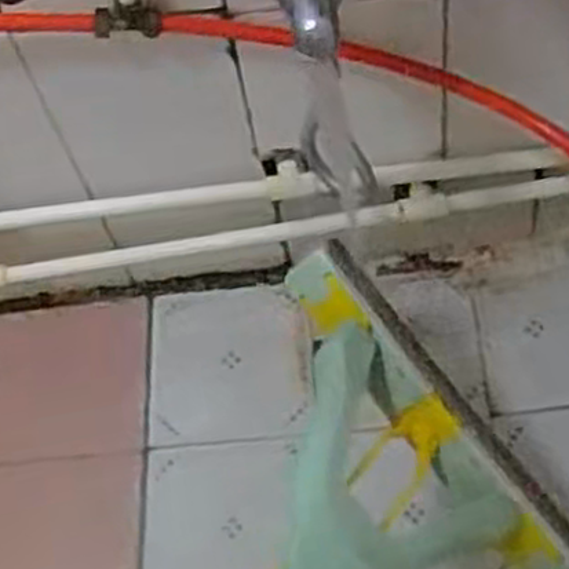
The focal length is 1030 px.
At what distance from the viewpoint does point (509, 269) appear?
47.84 inches

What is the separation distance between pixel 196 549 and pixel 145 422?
6.45 inches

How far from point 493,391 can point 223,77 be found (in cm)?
47.8

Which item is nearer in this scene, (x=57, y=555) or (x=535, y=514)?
(x=535, y=514)

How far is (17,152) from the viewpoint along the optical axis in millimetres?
1048

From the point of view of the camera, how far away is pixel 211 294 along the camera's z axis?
1266mm

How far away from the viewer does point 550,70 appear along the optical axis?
100.4 cm

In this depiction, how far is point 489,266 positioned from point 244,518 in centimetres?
40.6

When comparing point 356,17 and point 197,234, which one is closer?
point 356,17

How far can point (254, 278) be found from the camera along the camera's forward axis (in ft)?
4.150

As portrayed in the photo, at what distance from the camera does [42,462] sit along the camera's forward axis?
3.975 ft

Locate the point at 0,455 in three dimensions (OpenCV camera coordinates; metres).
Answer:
(-0.329, 0.197, 1.220)

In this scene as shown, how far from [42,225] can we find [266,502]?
38.0 centimetres

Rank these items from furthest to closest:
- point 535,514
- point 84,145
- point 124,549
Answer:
point 124,549
point 84,145
point 535,514

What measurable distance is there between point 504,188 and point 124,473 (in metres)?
0.532

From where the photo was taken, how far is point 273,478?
1.138 metres

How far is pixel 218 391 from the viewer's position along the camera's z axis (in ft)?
3.979

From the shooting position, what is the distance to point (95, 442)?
1.211 metres

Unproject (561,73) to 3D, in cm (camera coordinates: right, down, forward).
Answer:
(27.7, -21.0, 100.8)

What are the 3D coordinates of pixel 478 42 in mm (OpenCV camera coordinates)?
(183, -228, 950)

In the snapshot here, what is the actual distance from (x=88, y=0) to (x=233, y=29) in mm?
128

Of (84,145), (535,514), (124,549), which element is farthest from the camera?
(124,549)

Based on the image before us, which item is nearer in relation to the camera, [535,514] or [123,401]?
[535,514]
